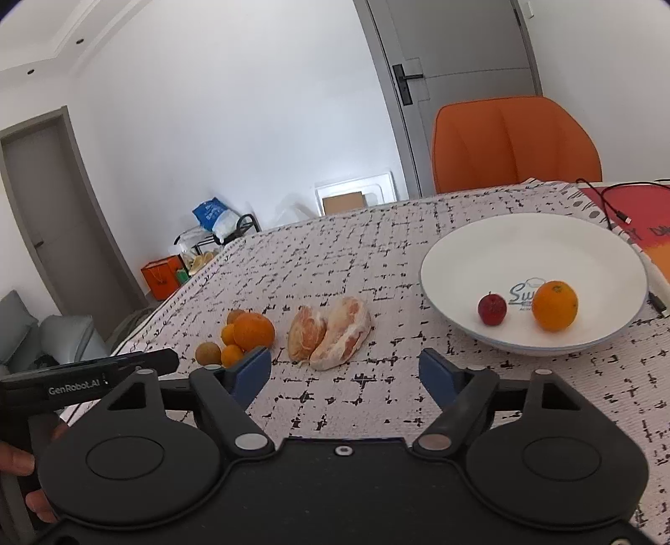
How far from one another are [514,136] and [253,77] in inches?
60.44

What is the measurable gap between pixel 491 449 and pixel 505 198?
478 millimetres

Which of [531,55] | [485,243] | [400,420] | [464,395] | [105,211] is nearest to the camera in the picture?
[464,395]

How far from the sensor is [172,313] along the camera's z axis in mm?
427

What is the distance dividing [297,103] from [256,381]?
5.939ft

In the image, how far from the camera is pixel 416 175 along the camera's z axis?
1662 mm

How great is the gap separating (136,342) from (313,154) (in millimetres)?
1587

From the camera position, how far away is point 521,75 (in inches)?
47.85

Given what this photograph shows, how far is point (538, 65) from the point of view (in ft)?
3.694

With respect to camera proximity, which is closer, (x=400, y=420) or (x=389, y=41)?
(x=400, y=420)

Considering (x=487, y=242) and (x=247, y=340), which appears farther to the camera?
(x=487, y=242)

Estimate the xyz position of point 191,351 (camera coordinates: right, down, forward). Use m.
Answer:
(-0.176, 0.085, 0.323)

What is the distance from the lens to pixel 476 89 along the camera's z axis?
1332 mm

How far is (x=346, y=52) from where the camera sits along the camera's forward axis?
1.374 m

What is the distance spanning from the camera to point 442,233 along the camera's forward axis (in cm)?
39.5

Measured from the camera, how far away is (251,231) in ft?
6.588

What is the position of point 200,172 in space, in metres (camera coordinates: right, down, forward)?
(-0.997, -0.720, 1.924)
